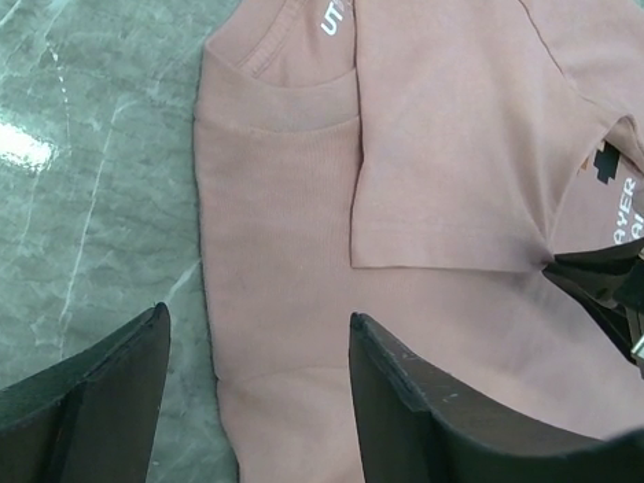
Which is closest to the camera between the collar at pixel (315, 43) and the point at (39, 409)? The point at (39, 409)
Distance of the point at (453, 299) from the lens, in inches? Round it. About 13 in
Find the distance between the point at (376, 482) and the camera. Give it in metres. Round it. About 0.11 m
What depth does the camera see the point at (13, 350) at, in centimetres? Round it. About 21 cm
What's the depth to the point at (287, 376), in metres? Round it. About 0.27 m
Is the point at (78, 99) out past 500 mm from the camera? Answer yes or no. No
